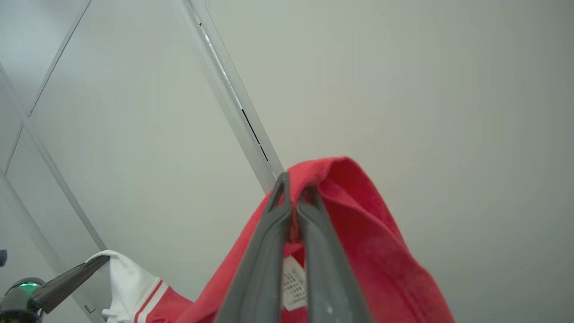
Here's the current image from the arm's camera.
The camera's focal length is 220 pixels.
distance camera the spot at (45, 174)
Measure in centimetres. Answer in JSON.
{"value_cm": 95.4}
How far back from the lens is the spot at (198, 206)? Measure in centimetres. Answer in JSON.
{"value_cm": 66.6}
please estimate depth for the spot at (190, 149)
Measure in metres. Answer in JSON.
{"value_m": 0.609}
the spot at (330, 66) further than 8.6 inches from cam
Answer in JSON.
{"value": true}
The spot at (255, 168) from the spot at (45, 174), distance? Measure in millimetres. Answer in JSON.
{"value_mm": 1102}
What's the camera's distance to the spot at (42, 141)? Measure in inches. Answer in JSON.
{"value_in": 36.9}
